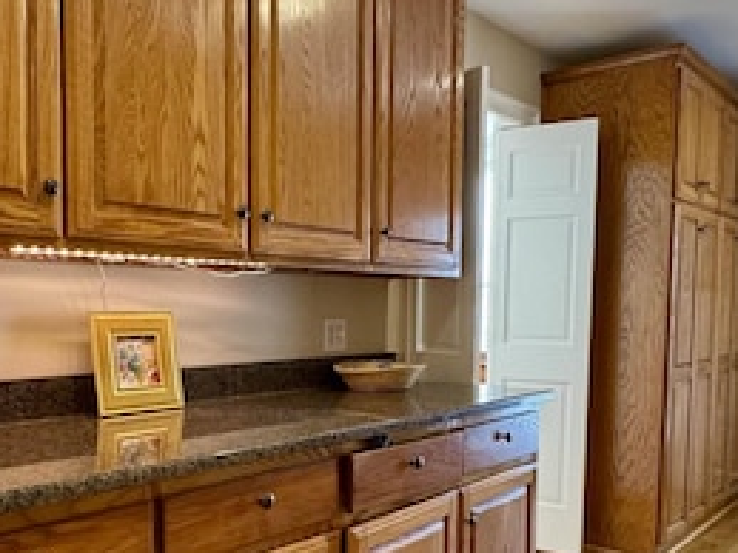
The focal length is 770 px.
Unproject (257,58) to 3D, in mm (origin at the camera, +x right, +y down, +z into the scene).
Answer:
(-292, -526, 1940)

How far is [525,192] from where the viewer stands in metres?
3.75

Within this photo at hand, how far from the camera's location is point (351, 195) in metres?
2.23

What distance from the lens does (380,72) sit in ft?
7.70

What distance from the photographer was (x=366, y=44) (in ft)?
7.53

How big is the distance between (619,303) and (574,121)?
871 mm

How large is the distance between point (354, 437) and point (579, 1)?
94.8 inches

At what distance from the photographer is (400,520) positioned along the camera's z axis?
1.89 m

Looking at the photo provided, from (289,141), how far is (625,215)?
2.25 metres

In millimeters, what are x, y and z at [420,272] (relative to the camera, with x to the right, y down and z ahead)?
(143, 0, 2563)

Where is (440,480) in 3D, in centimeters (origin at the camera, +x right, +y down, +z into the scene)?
(18, 56, 207)

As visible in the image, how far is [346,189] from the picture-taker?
86.8 inches

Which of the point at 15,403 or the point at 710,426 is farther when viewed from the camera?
the point at 710,426

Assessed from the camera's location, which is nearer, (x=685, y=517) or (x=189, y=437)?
(x=189, y=437)

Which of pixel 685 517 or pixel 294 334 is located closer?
pixel 294 334

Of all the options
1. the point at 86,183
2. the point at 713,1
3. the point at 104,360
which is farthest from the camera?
the point at 713,1

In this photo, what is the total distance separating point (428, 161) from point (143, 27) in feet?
3.72

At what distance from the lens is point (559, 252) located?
143 inches

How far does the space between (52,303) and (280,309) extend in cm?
83

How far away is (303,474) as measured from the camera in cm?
162

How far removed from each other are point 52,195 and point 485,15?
2544 millimetres

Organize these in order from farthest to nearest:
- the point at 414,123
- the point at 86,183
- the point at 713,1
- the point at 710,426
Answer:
the point at 710,426 > the point at 713,1 > the point at 414,123 > the point at 86,183

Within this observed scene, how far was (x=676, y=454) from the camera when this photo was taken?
3.86 m
